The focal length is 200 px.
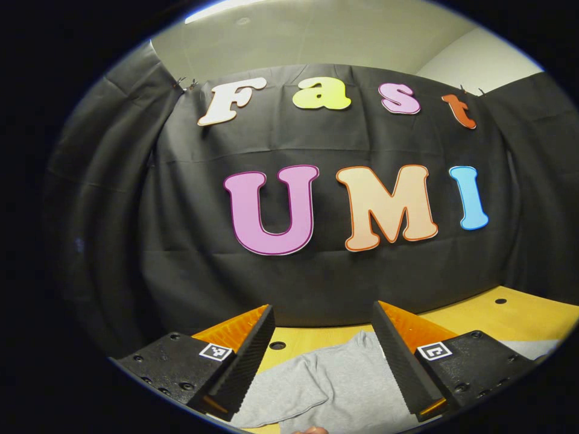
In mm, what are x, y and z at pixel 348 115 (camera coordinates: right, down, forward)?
(199, -432, 600)

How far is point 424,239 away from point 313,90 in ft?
2.587

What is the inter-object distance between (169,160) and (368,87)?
87.4 cm

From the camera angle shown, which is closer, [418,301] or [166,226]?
[418,301]

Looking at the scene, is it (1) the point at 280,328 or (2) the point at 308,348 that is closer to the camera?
(2) the point at 308,348

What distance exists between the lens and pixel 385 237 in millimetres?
548

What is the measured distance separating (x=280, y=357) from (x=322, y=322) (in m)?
0.218

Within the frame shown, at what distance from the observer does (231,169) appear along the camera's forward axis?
63.4 centimetres

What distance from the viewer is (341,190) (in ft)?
1.888

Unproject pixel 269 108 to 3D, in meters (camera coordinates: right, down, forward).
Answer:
(-0.098, -0.484, 0.650)

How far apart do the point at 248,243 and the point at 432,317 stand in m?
0.700

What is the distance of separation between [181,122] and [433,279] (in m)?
1.250

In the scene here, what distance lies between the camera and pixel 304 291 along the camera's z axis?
57.8 cm

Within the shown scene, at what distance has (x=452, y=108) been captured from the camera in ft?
1.693

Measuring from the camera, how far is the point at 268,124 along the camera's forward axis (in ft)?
2.101

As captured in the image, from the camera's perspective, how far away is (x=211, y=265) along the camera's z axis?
2.025 feet

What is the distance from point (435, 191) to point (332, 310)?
59.2 centimetres

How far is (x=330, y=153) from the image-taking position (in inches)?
23.24

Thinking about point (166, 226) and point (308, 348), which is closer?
point (308, 348)

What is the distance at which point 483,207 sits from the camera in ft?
1.569

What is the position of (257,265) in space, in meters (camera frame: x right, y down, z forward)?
(-0.107, 0.174, 0.596)
